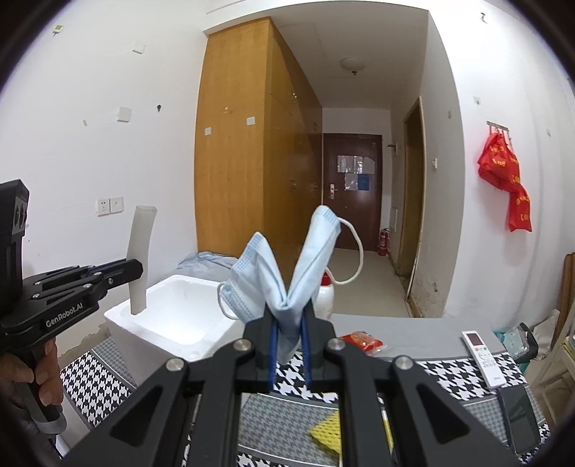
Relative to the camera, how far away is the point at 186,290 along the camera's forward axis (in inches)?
13.95

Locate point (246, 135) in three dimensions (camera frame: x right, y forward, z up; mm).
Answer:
(-278, 1405, 677)

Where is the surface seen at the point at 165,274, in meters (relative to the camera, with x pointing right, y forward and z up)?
(-0.846, 1.358, -0.274)

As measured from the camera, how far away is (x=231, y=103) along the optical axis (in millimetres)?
1388

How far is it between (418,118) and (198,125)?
2.112 meters

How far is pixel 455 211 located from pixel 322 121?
10.169 feet

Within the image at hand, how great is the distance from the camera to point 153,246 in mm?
1248

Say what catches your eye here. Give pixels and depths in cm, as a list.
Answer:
- blue mask (309,269): 11.3 cm

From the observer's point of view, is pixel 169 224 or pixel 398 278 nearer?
pixel 169 224

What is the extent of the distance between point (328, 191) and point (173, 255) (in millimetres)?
2953

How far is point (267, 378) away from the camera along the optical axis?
61 millimetres

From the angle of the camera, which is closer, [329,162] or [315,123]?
[315,123]

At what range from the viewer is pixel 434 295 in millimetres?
1327

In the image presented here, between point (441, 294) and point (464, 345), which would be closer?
point (464, 345)

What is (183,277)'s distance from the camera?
1.199 ft

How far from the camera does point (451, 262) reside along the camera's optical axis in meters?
1.119

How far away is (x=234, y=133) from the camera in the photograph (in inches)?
56.16

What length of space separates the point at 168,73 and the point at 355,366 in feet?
5.869
